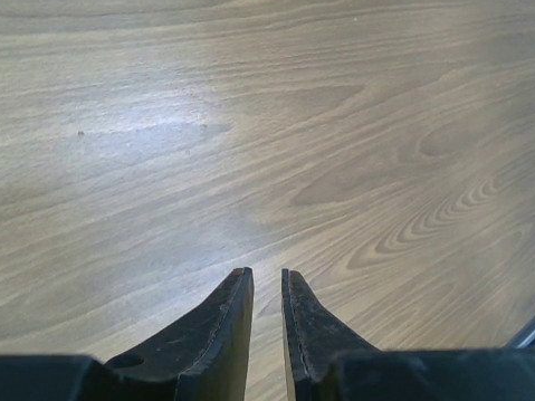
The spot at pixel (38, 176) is 0 inches above the table.
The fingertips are 5 inches off the table.
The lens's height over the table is 10 inches.
